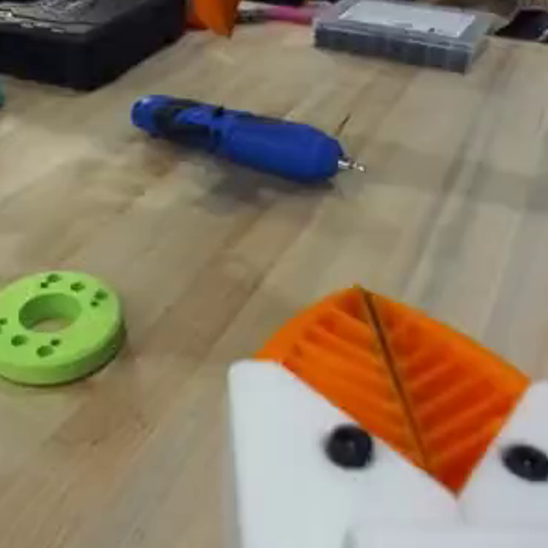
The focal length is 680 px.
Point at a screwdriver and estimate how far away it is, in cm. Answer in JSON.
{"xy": [285, 149], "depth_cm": 55.6}
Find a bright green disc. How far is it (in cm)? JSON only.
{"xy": [49, 320], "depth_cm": 43.7}
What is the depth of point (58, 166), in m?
0.608
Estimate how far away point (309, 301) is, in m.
0.455
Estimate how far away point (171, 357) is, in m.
0.414
